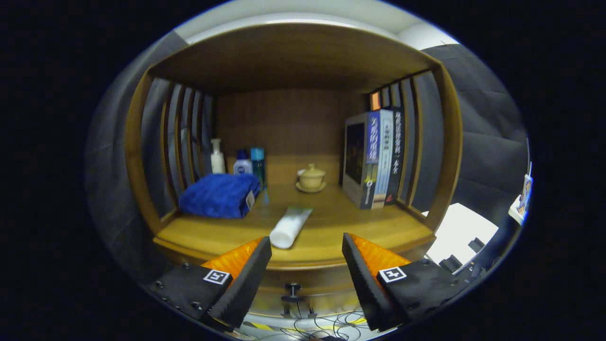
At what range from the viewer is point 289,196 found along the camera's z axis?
422 mm

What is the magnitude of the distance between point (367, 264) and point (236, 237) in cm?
23.3

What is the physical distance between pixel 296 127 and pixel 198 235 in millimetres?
439

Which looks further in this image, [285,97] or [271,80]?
[285,97]

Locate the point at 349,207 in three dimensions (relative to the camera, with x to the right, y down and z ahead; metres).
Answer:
(0.100, 0.084, 0.356)

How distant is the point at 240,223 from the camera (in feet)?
0.93

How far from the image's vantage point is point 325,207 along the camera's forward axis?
36.3cm

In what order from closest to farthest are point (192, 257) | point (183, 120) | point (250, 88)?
point (192, 257) < point (183, 120) < point (250, 88)

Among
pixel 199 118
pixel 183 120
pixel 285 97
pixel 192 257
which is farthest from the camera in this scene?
pixel 285 97

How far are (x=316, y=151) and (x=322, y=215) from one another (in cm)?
26.6

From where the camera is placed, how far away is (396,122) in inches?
11.42

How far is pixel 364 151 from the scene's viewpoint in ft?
1.04

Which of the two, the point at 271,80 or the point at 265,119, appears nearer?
the point at 271,80

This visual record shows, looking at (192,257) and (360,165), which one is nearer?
(192,257)

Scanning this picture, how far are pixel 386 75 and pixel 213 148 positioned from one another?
55.5 cm

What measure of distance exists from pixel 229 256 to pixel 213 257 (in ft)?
0.47

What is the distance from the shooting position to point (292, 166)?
51.4cm

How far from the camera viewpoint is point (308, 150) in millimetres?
503

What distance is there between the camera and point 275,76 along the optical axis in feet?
1.04

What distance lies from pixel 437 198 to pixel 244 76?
0.54 metres

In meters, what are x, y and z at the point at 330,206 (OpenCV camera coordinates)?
(0.056, 0.081, 0.365)

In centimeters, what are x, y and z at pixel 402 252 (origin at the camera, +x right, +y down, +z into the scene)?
(15.8, 14.4, 19.1)

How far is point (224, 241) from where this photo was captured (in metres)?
0.22
